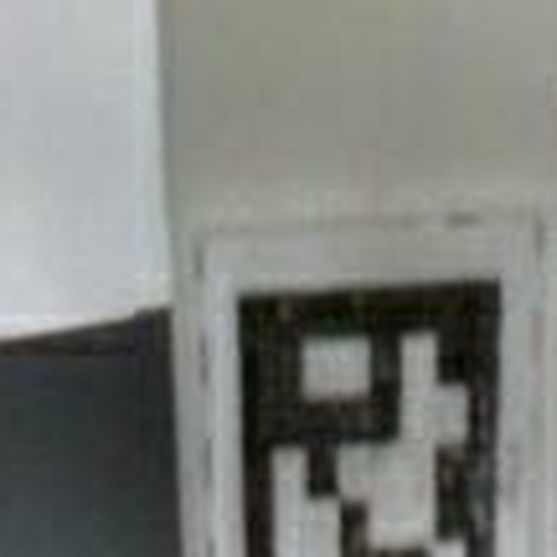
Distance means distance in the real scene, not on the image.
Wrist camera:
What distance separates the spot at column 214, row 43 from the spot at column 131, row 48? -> 0.035 meters.
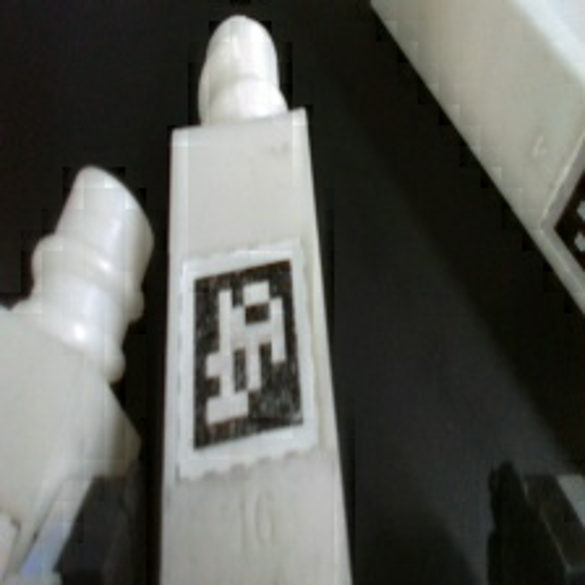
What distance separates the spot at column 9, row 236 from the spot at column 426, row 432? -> 0.120 meters.
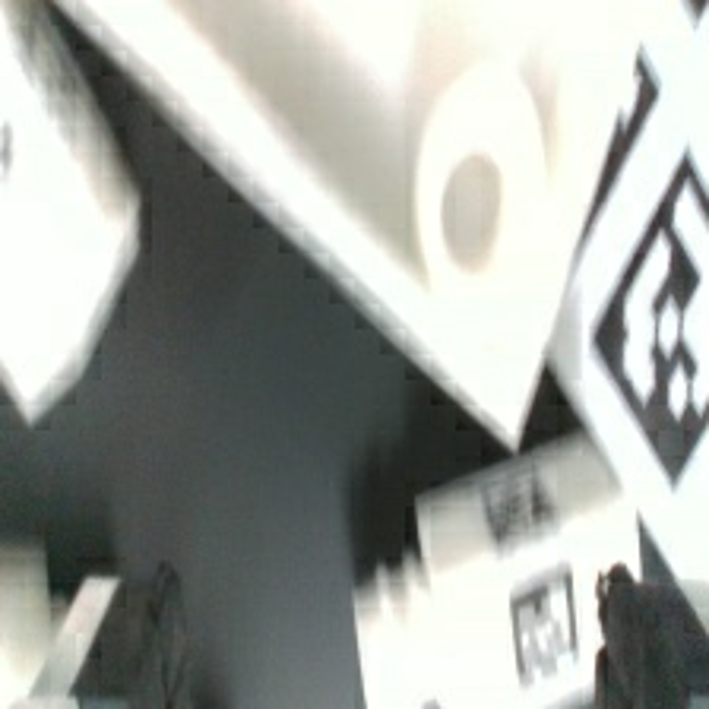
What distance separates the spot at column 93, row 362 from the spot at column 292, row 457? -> 0.069 meters.
